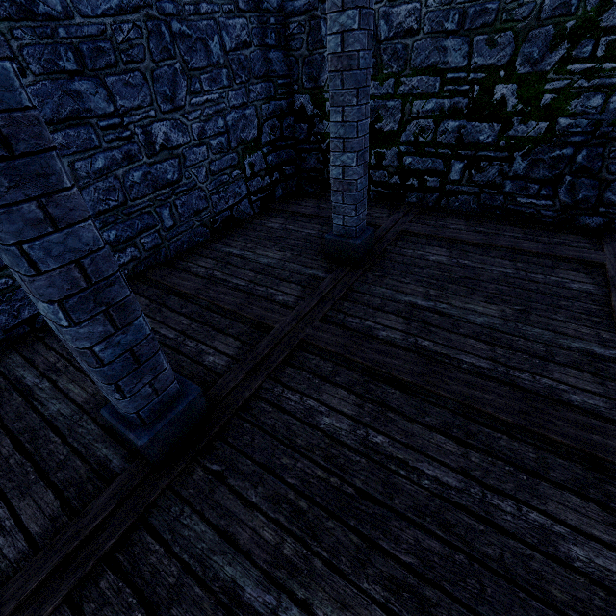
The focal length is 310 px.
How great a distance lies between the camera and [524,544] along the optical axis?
5.83 ft

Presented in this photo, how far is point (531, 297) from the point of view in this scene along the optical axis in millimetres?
3525

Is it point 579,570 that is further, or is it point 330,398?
point 330,398

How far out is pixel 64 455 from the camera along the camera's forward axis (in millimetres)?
2420

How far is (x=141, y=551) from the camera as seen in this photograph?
6.21 feet

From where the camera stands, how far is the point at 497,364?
111 inches

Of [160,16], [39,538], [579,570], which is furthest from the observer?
[160,16]

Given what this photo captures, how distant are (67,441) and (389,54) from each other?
6644 mm

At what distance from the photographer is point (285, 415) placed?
2568 mm

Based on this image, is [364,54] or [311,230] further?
[311,230]

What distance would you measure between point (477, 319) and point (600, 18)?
3.98m

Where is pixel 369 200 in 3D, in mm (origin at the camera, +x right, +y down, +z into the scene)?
(1278, -2244, 6441)

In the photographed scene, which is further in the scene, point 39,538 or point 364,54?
point 364,54

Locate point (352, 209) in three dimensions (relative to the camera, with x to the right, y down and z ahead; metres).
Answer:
(0.58, -1.28, 4.00)

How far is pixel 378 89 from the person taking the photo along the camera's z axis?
17.6 ft

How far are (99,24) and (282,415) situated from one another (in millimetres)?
4706

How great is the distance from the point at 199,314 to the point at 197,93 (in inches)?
136

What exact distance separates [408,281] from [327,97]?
424cm

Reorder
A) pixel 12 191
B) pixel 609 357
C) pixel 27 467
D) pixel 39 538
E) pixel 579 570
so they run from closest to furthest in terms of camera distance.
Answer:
pixel 12 191 < pixel 579 570 < pixel 39 538 < pixel 27 467 < pixel 609 357

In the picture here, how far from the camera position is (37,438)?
256 centimetres

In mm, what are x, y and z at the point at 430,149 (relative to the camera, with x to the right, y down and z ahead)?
(2160, -2787, 5422)

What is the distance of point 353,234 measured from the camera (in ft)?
13.8

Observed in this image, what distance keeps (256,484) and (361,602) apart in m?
0.89
